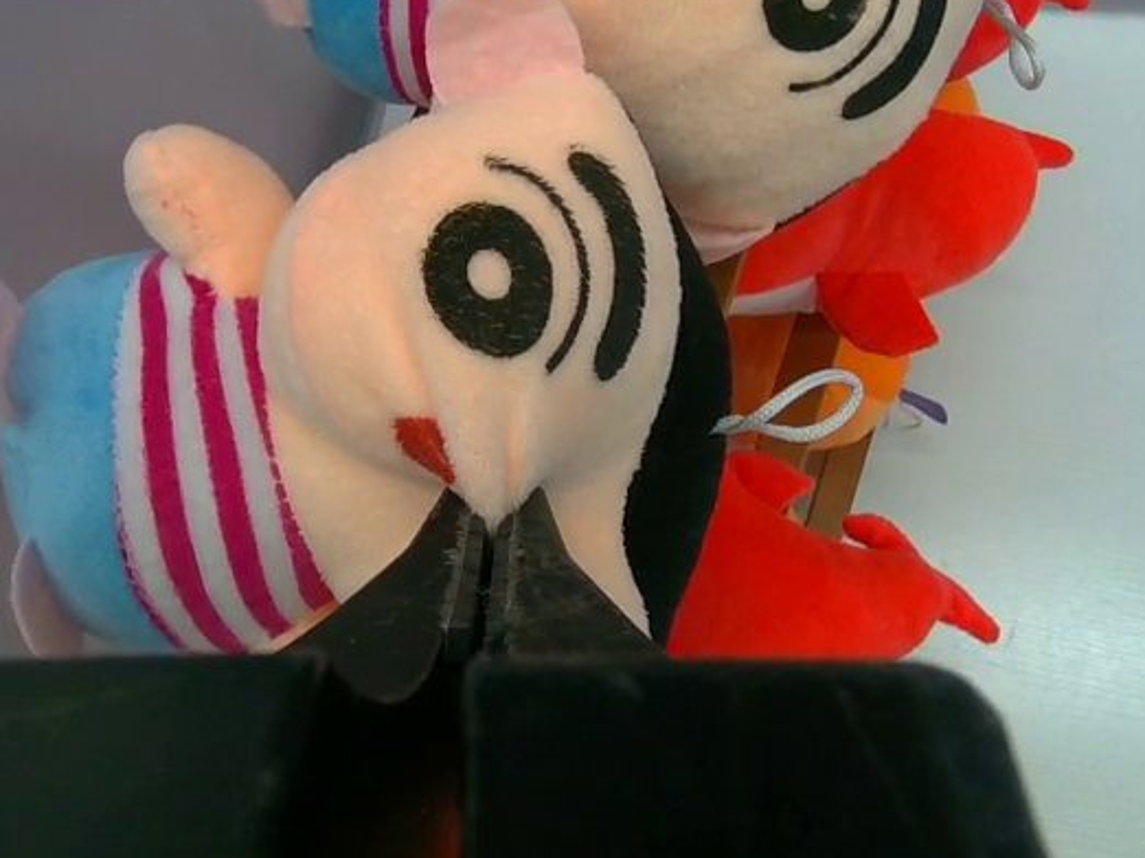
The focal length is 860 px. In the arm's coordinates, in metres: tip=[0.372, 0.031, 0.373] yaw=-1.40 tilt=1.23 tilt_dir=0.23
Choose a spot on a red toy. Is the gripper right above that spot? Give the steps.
Red toy: pixel (777, 589)
Going straight down, the gripper lands at: (498, 496)
Gap right in the picture ~ 0.064 m
Gap up in the picture ~ 0.000 m
Picture right, in the arm's axes = (cos(yaw), sin(yaw)) = (cos(-1.40), sin(-1.40)) = (0.170, -0.985)
Picture up, in the arm's axes = (-sin(yaw), cos(yaw)) = (0.985, 0.170)
Move = gap right * picture right + gap up * picture up = 0.064 * (0.170, -0.985) + 0.000 * (0.985, 0.170) = (0.011, -0.063) m
New position = tip + move = (0.372, 0.031) + (0.011, -0.063) = (0.383, -0.032) m
Length of the move = sqrt(0.011**2 + (-0.063)**2) = 0.064 m
Lined up (within 0.02 m)? 0.064 >= 0.02, so no
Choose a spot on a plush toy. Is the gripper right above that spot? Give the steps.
Plush toy: pixel (235, 411)
Going straight down, the gripper lands at: (498, 496)
Gap right in the picture ~ -0.042 m
Gap up in the picture ~ 0.013 m
Picture right, in the arm's axes = (cos(yaw), sin(yaw)) = (cos(-1.40), sin(-1.40)) = (0.170, -0.985)
Picture up, in the arm's axes = (-sin(yaw), cos(yaw)) = (0.985, 0.170)
Move = gap right * picture right + gap up * picture up = -0.042 * (0.170, -0.985) + 0.013 * (0.985, 0.170) = (0.006, 0.044) m
New position = tip + move = (0.372, 0.031) + (0.006, 0.044) = (0.378, 0.075) m
Length of the move = sqrt(0.006**2 + 0.044**2) = 0.044 m
Lined up (within 0.02 m)? 0.044 >= 0.02, so no
